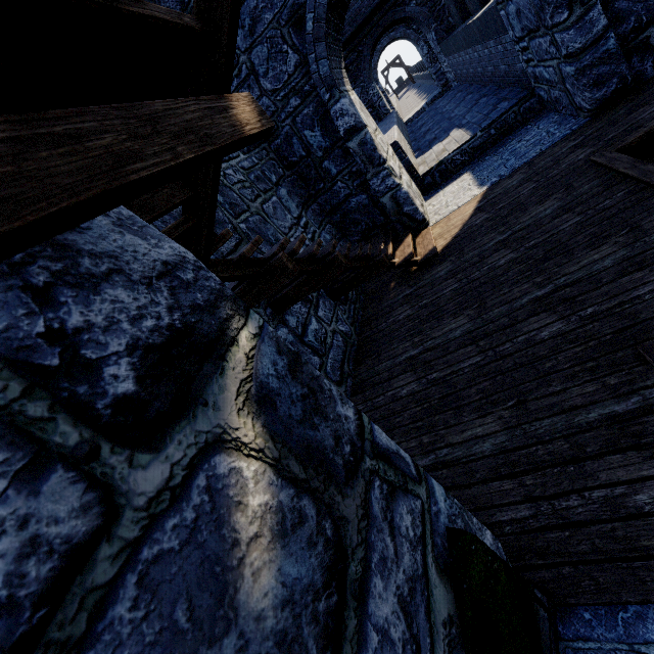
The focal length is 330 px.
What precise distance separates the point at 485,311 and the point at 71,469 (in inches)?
155

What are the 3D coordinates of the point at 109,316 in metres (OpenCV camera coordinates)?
(-0.51, -0.03, 0.77)

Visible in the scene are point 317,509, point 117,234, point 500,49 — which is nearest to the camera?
point 117,234

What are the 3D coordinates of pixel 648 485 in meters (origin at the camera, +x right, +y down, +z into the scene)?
(1.81, 0.90, 1.85)

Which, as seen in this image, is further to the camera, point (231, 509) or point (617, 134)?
point (617, 134)

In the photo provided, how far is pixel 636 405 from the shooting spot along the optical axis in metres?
2.15

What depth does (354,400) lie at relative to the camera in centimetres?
428

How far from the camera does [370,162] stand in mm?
5887

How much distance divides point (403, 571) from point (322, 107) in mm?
6567

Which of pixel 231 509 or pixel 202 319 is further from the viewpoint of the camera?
pixel 202 319

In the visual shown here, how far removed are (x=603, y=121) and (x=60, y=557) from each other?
717 cm

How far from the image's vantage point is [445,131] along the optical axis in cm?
959

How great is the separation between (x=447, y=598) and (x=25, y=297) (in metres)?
1.64

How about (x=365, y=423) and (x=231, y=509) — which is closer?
(x=231, y=509)

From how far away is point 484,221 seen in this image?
17.1 ft

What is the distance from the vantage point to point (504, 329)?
133 inches

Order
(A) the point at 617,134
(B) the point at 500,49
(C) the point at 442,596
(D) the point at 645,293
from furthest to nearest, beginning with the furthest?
(B) the point at 500,49 > (A) the point at 617,134 > (D) the point at 645,293 > (C) the point at 442,596

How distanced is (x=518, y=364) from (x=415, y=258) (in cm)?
307

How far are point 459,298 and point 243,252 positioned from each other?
301cm

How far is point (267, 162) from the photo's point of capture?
585cm

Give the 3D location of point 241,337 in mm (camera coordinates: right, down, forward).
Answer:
(-277, 35, 1062)

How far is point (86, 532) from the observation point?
22.1 inches

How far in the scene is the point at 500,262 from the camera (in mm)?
4207
